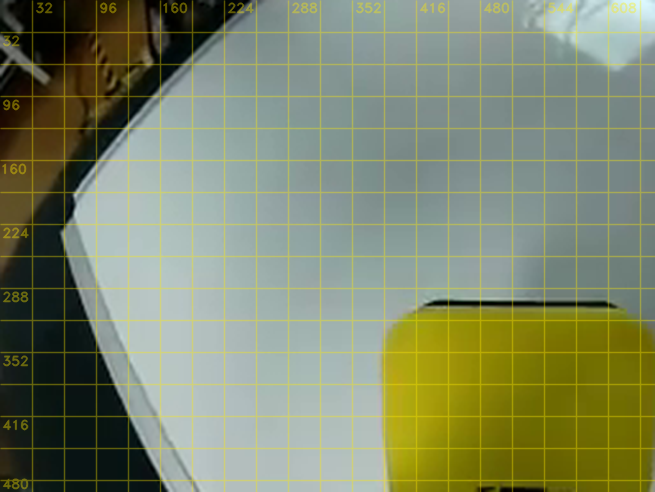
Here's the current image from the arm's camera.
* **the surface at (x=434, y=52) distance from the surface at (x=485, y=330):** 22.0 cm
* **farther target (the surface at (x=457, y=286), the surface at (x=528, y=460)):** the surface at (x=457, y=286)
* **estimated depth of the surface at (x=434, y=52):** 26.9 cm
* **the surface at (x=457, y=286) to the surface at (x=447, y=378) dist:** 12.8 cm
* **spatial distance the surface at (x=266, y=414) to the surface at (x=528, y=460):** 17.0 cm
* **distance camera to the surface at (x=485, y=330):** 8.4 cm
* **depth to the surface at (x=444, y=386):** 8.6 cm
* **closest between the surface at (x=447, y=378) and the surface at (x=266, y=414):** the surface at (x=447, y=378)
